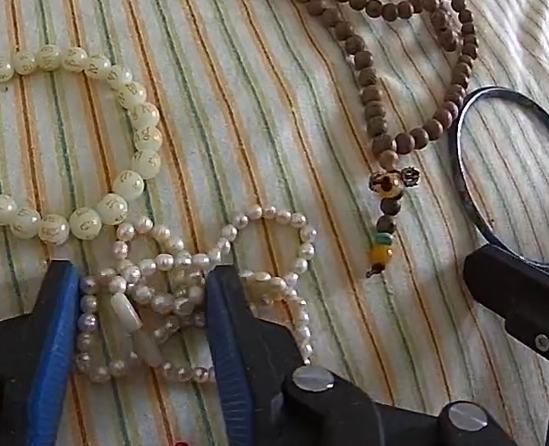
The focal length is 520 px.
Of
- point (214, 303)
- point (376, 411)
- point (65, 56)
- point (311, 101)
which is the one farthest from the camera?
point (311, 101)

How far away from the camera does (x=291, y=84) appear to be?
0.16m

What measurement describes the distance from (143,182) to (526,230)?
126mm

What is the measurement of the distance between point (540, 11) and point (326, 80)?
0.14 metres

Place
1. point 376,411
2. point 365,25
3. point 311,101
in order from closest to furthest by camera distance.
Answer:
1. point 376,411
2. point 311,101
3. point 365,25

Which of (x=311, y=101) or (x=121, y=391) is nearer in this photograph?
(x=121, y=391)

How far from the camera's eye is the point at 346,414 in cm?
7.6

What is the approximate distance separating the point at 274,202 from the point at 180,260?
3.0cm

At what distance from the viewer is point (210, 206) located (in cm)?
13.4

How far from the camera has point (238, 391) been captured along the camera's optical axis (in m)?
0.09

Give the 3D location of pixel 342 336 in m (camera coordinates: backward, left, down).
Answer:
(-0.132, -0.018, 0.029)

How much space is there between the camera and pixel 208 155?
13.9 cm

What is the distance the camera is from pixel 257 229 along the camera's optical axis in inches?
5.35

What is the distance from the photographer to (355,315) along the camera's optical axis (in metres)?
0.14

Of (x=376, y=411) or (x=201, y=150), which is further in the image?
(x=201, y=150)

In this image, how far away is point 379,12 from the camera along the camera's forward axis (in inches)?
6.89

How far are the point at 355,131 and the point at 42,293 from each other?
0.339 feet

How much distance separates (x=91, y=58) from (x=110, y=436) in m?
0.10

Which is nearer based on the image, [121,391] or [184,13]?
[121,391]

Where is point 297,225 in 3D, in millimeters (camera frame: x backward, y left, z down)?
(-139, -6, 1)

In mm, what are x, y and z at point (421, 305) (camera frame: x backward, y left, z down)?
(-143, -42, 23)

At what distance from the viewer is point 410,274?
0.14m

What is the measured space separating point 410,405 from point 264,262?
5.6 cm
